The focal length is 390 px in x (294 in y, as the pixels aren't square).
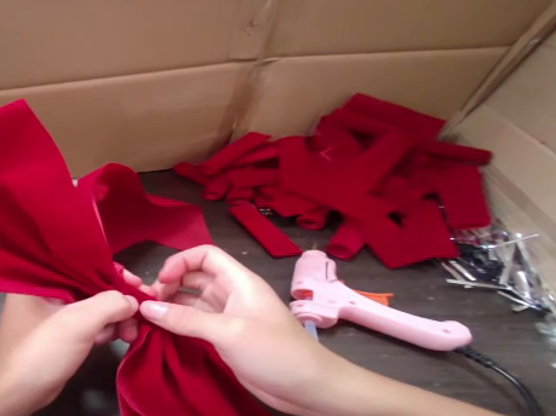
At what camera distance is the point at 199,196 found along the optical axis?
0.520 m

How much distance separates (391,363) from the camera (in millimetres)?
345

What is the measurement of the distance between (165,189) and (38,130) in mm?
364

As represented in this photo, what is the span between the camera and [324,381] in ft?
0.688

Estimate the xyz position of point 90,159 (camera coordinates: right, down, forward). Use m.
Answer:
(-0.222, -0.091, 0.485)

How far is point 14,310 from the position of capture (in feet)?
0.578

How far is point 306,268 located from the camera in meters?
0.394

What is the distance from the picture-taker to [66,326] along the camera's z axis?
0.168 m

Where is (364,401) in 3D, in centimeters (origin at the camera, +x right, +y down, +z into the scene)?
(3.8, 11.9, 21.5)

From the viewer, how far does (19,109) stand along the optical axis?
0.536 ft

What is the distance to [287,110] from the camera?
0.580 m

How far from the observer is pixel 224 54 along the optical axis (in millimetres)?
473

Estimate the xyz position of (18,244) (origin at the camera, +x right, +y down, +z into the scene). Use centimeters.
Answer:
(-12.4, 2.3, 17.4)

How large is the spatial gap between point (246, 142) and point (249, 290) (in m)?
0.356

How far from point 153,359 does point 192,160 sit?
41.7 centimetres

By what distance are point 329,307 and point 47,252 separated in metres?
0.237
